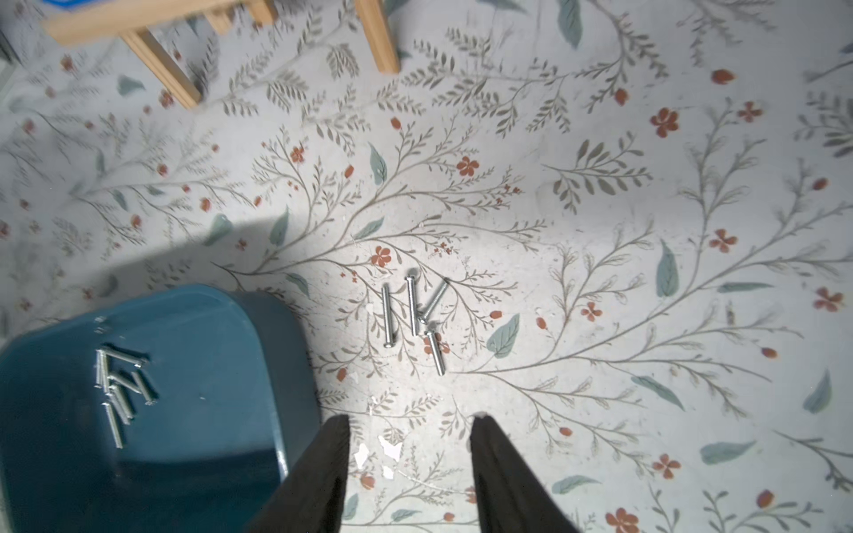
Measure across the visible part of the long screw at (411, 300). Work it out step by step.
Real span ≈ 4.3 cm
Endpoints: (410, 275), (413, 335)
Apparent span = √((413 - 410)² + (335 - 275)²) = 60 px
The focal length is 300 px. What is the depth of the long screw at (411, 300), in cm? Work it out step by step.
Depth = focal length × real span / apparent span = 300 × 4.3 / 60 = 21.5 cm
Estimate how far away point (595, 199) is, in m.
0.207
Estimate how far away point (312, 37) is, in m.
0.248
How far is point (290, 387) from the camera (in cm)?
20.1
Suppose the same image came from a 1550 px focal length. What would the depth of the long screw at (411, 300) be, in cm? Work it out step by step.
Depth = focal length × real span / apparent span = 1550 × 4.3 / 60 = 111.1 cm
